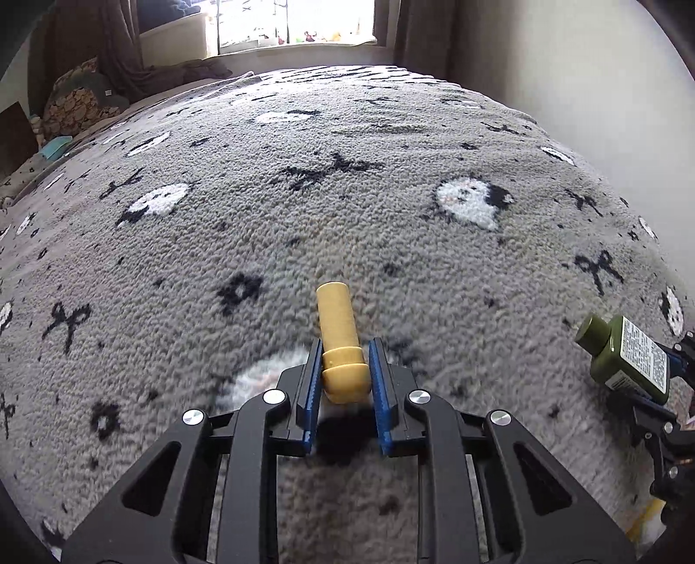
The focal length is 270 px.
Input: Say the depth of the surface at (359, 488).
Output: about 86 millimeters
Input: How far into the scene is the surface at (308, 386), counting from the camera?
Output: about 84 millimeters
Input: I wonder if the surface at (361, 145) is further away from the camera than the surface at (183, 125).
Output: no
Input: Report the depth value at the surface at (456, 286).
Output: about 154 millimeters
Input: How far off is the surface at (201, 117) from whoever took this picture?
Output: about 377 millimeters
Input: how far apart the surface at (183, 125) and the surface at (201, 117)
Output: about 38 millimeters
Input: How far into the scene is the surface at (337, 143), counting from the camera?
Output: about 271 millimeters
